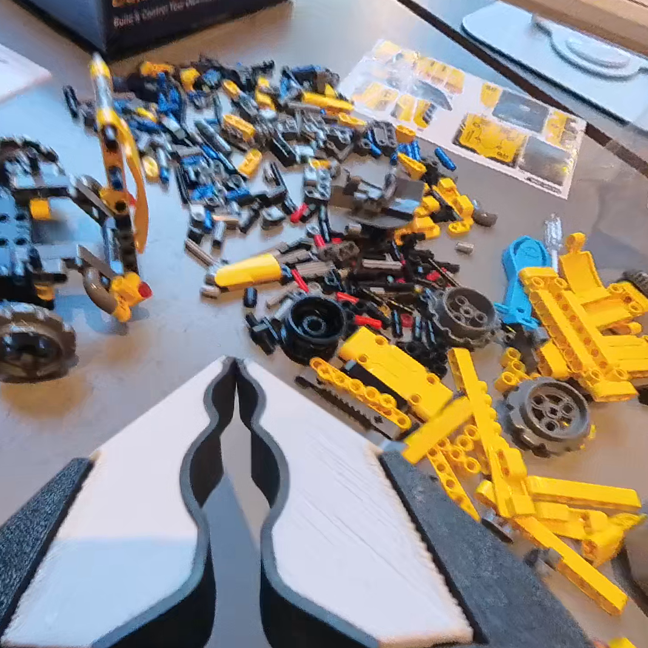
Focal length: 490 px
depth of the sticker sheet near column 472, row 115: 45.9cm
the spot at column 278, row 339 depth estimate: 25.1cm
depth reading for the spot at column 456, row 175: 38.9cm
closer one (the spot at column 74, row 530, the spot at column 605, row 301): the spot at column 74, row 530
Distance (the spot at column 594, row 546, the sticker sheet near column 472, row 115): 35.1cm
